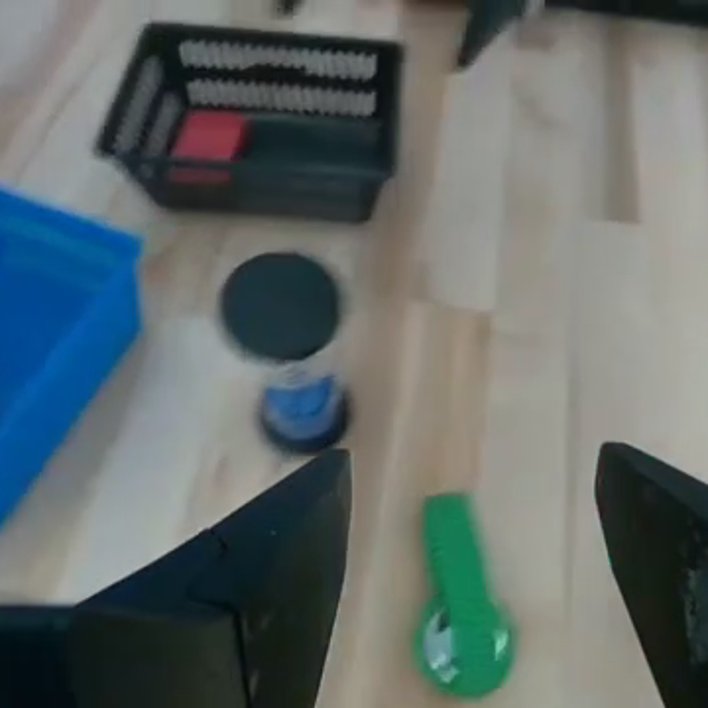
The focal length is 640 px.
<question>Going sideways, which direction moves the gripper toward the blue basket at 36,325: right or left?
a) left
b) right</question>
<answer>a</answer>
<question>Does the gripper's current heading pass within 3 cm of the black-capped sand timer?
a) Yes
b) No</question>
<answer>b</answer>
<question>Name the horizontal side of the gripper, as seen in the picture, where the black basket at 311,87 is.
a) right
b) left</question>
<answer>b</answer>
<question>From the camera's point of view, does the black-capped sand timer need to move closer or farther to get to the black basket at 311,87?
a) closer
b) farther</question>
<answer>b</answer>
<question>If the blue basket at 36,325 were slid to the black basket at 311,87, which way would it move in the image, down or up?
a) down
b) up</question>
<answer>b</answer>
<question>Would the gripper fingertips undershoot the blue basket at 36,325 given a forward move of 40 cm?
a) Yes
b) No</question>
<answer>b</answer>
